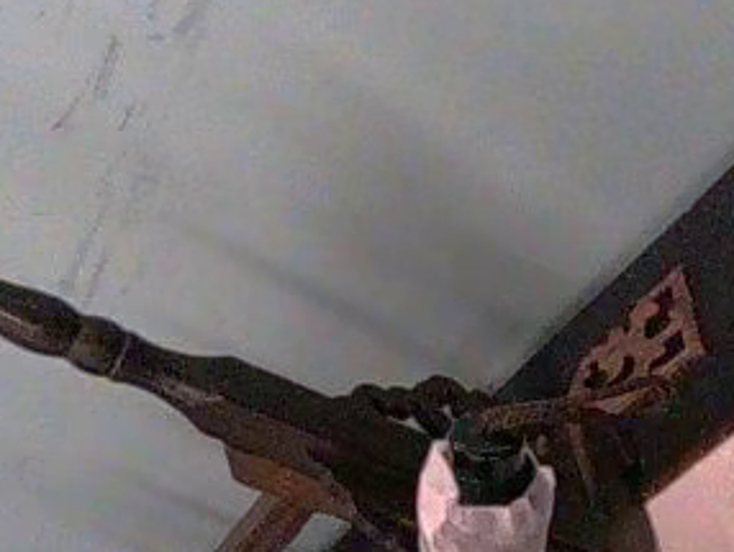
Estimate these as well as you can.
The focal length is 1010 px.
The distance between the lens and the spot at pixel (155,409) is 412 millimetres.
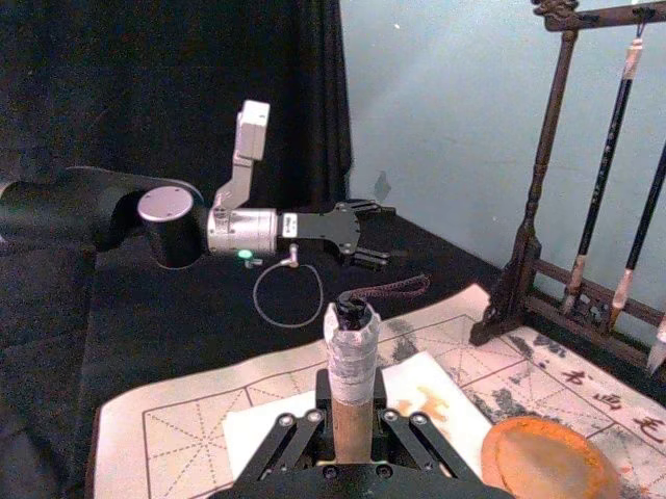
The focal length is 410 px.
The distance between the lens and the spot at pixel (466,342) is 492 millimetres.
